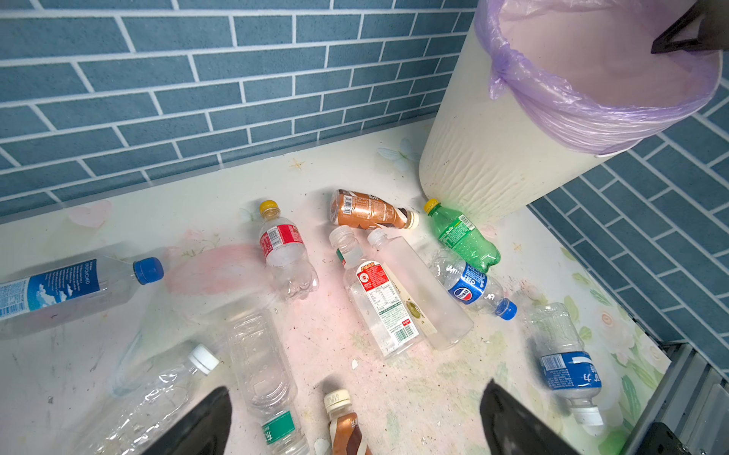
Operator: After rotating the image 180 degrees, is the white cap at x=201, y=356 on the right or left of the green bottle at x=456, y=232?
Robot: right
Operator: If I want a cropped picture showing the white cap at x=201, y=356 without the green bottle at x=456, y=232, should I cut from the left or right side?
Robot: right
